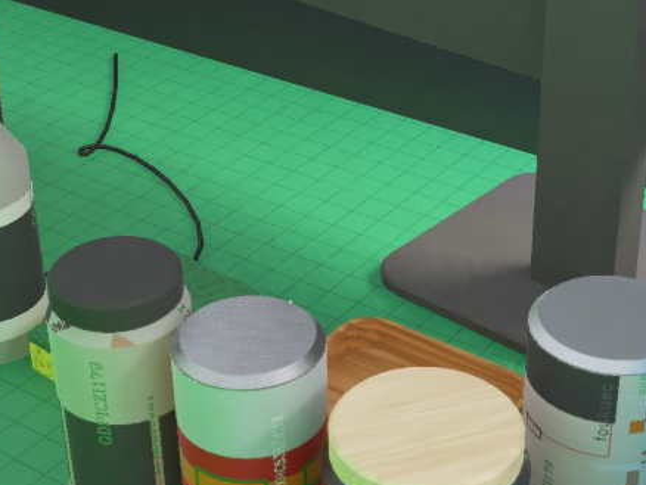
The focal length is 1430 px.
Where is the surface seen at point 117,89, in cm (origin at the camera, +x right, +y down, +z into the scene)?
(-15.7, -11.7, 109.1)

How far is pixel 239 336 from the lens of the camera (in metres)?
0.604

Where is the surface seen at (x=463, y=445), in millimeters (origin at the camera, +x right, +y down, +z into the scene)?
(54, 79, 556)

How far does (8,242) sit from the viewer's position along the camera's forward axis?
2.504 feet

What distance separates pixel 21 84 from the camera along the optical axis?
3.631 ft

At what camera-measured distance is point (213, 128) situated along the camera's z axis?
103.5 cm

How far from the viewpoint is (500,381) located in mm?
749

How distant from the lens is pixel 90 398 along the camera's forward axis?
0.625 meters

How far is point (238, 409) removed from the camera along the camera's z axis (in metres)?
0.585

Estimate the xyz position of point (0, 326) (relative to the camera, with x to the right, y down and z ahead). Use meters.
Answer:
(-0.176, 0.046, 0.784)

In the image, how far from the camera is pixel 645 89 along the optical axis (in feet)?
2.448

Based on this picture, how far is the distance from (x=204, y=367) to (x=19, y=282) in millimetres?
228

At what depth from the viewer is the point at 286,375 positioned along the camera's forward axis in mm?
584
